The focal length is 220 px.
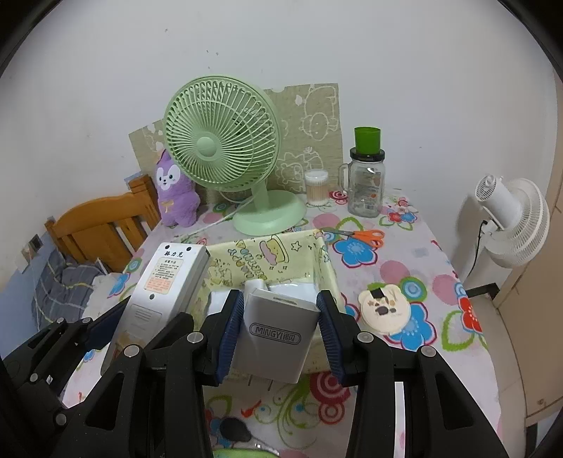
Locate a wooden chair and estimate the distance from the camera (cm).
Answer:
(102, 226), 67.2 cm

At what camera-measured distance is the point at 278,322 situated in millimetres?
108

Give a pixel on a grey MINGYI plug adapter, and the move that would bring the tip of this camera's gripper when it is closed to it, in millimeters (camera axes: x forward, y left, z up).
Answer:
(276, 335), offset (-21, 3, -14)

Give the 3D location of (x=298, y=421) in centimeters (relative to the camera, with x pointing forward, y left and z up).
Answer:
(18.0, -2.1, -20.0)

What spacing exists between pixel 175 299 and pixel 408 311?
284 mm

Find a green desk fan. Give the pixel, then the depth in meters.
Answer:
(225, 155), 0.311 meters

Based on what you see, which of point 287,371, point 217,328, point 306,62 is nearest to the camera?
point 217,328

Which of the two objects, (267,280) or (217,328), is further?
(267,280)

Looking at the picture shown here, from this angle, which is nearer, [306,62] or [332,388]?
[332,388]

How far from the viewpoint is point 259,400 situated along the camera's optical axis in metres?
0.21

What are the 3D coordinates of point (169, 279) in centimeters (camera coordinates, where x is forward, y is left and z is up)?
(13.5, 7.6, -2.6)

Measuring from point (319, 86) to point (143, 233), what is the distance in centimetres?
75.3

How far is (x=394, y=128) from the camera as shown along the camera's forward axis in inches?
17.56

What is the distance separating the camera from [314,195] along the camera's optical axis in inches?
19.62

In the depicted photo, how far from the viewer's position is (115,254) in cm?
77.3

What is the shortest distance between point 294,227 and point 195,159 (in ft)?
0.80

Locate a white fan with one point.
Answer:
(510, 222)

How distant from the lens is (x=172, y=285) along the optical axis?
0.13 m

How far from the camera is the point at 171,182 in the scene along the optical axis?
48.9 centimetres

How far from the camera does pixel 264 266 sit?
305 mm

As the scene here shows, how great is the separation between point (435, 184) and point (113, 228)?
46.45 inches
